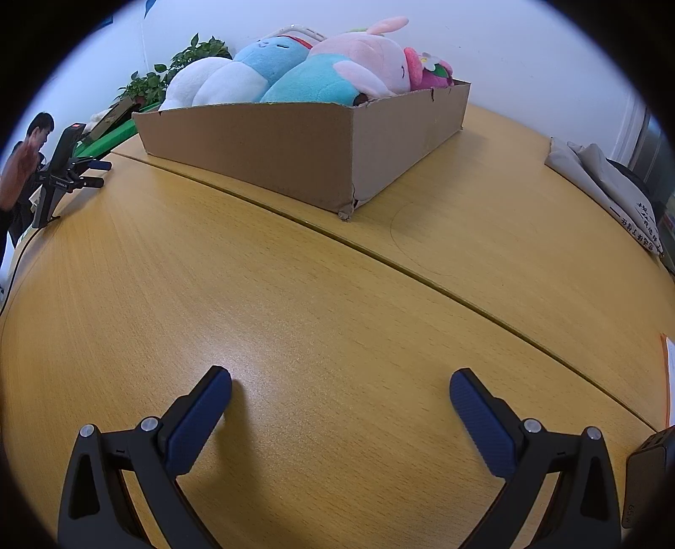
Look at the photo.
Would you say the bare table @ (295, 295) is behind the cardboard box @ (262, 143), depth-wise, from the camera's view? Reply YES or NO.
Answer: NO
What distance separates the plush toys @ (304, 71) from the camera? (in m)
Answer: The depth is 0.147 m.
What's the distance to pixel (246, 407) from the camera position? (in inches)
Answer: It's 4.1 in away.
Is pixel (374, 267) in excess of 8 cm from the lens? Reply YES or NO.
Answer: YES
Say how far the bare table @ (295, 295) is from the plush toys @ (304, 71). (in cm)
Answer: About 17.4 cm apart.
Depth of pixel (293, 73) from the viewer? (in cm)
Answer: It's roughly 15.1 cm from the lens.
